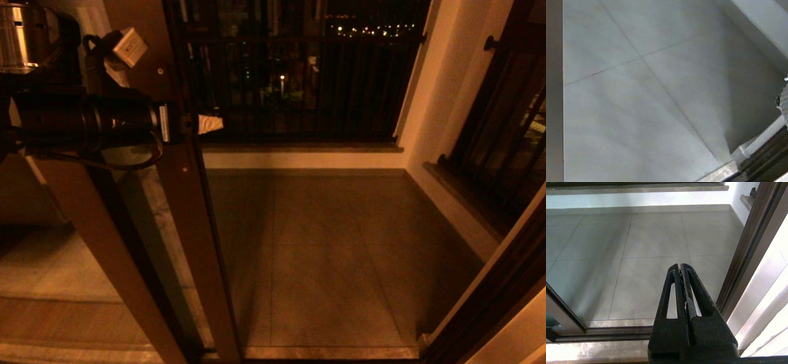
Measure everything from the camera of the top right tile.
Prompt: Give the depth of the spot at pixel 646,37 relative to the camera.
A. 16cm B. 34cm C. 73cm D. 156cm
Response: D. 156cm

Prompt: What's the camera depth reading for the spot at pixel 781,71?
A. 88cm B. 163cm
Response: B. 163cm

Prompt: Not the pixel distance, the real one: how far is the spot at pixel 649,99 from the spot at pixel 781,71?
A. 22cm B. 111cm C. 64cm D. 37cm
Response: C. 64cm

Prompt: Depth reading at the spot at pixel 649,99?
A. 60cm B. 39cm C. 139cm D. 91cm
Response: C. 139cm

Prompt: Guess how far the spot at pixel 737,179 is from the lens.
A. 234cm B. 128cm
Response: B. 128cm

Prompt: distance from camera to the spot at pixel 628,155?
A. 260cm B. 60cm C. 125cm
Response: C. 125cm

